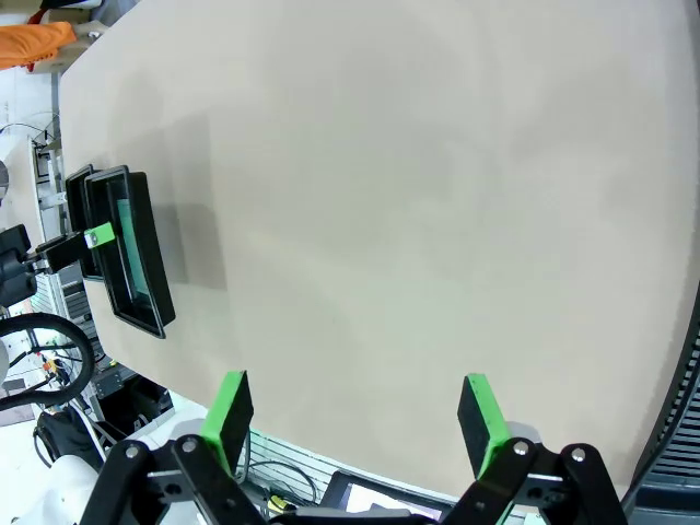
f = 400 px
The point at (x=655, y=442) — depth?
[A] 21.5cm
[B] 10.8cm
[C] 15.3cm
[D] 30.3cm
[A]
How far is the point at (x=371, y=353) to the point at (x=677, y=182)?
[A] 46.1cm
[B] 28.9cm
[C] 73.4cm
[B]
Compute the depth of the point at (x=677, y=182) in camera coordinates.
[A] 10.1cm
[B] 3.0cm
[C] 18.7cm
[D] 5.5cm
[C]
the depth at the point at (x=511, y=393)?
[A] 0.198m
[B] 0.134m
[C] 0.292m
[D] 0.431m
[C]
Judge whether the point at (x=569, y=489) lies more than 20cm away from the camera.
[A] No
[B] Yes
[A]
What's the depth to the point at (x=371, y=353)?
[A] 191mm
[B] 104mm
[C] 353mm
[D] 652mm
[C]
